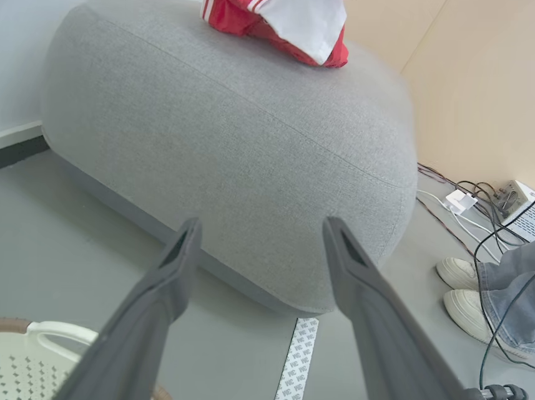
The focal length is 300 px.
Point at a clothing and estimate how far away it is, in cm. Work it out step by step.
Location: (289, 24)
Edge pixels: (208, 24), (344, 24)
Size in the image = 344 - 208 = 136 px
True size: about 18.9 cm
Depth = focal length * true size / size in the image = 300 * 18.9 / 136 = 41.7 cm
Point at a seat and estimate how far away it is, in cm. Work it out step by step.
Location: (233, 137)
Edge pixels: (63, 20), (402, 234)
Size in the image = sqrt((402 - 63)^2 + (234 - 20)^2) = 401 px
True size: about 53.8 cm
Depth = focal length * true size / size in the image = 300 * 53.8 / 401 = 40.2 cm
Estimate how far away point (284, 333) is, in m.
0.515
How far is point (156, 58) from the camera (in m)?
0.377
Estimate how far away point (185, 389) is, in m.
0.392
